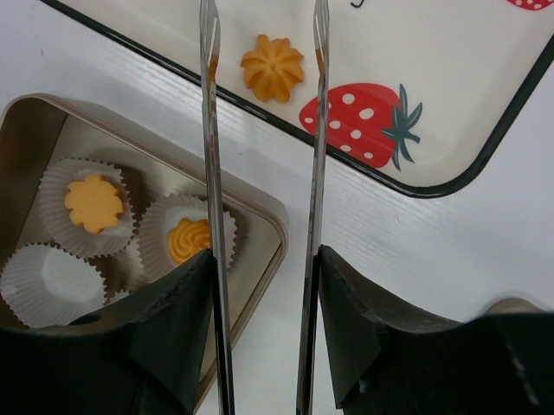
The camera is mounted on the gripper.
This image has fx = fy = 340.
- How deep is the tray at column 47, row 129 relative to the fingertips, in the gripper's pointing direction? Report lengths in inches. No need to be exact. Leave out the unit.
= 4
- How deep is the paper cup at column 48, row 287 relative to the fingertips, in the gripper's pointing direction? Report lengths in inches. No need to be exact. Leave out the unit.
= 2
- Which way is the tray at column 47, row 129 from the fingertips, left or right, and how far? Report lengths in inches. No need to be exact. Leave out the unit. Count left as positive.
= +6
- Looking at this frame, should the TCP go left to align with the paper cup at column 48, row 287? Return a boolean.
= True
